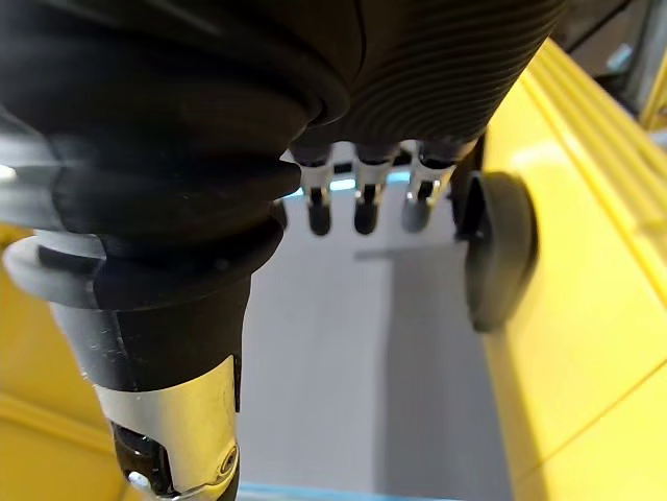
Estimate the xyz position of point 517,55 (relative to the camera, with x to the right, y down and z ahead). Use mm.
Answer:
(43, -48, 71)

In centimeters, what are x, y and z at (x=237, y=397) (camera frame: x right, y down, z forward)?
(-2.9, 4.2, 10.2)

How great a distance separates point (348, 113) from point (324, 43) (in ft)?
0.11

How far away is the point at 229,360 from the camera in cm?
9.0

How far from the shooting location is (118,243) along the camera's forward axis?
0.06 meters

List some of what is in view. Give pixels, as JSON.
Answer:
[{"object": "housing", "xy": [499, 251]}]

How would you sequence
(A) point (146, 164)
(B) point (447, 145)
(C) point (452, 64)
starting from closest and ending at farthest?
(A) point (146, 164) → (C) point (452, 64) → (B) point (447, 145)

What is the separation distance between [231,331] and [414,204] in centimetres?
13.5

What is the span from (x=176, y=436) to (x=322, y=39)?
10.4 cm

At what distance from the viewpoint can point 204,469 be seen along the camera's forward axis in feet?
0.32

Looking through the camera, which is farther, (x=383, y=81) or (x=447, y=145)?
(x=447, y=145)

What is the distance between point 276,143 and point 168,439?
0.281 ft

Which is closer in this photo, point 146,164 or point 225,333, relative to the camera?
point 146,164

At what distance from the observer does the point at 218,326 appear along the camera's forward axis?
0.08 metres

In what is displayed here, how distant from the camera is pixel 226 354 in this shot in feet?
0.29

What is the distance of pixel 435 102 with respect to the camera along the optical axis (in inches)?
3.33

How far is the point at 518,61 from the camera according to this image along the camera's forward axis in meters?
0.07

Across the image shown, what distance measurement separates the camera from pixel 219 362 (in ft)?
0.29
